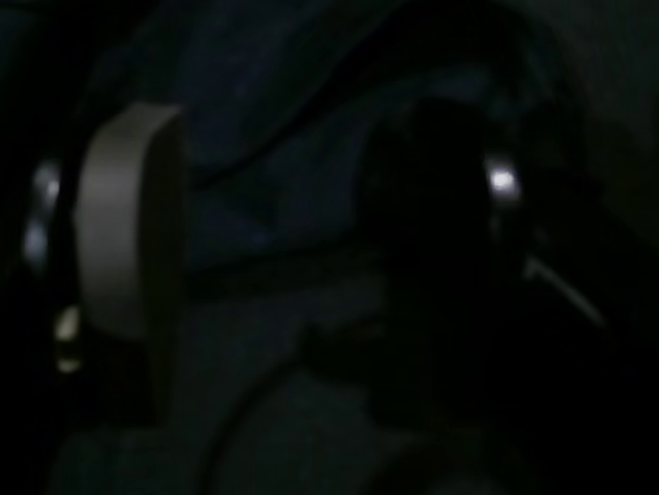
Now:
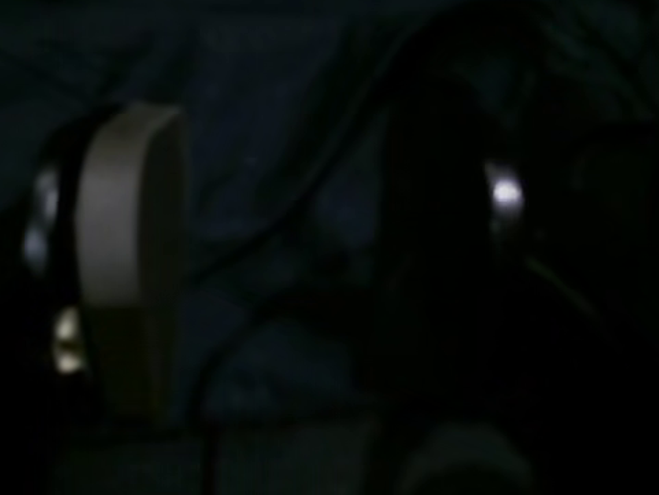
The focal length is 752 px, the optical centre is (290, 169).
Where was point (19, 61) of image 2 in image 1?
out of view
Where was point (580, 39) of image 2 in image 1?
out of view
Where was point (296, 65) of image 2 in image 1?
out of view
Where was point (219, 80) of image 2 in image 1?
out of view
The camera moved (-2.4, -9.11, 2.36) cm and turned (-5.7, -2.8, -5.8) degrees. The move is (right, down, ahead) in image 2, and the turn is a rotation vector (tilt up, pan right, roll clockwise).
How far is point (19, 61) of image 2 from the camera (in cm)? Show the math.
In image 1: out of view, so can't triangulate
Depth by eye ≈ 26.0 cm
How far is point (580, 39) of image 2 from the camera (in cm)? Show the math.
In image 1: out of view, so can't triangulate
Depth by eye ≈ 21.0 cm
